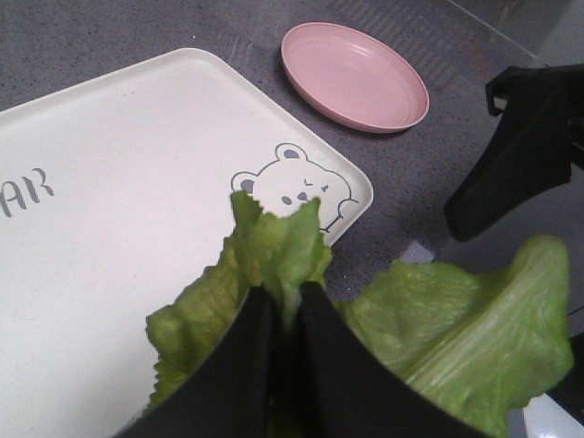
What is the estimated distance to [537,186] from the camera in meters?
0.215

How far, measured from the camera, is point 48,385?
0.904 feet

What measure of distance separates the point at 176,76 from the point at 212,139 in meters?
0.094

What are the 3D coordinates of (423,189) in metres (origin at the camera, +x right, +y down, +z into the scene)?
(0.145, -0.032, 0.509)

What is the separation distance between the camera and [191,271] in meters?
0.351

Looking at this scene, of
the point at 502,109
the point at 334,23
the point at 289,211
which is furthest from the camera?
the point at 334,23

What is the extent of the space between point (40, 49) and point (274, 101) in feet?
0.797

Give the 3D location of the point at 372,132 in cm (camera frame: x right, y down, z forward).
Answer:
(9.5, -10.2, 53.8)

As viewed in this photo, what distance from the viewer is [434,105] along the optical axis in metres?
0.622

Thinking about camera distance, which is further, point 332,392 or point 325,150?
point 325,150

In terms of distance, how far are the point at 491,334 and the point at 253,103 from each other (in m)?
0.405

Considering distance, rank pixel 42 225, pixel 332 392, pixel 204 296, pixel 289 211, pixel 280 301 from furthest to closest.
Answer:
1. pixel 289 211
2. pixel 42 225
3. pixel 204 296
4. pixel 280 301
5. pixel 332 392

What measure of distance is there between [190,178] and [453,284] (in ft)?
0.988

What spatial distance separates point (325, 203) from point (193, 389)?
1.220 feet

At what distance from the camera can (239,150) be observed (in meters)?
0.443

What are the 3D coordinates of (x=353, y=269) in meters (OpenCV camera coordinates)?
(0.054, 0.045, 0.409)

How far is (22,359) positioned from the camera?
27.9 cm

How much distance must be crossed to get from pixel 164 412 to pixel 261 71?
0.517m

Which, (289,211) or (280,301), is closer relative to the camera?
(280,301)

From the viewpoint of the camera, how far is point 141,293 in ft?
1.074

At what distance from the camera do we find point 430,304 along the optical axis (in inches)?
5.35

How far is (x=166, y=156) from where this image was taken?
409 mm

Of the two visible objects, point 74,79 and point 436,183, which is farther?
point 436,183
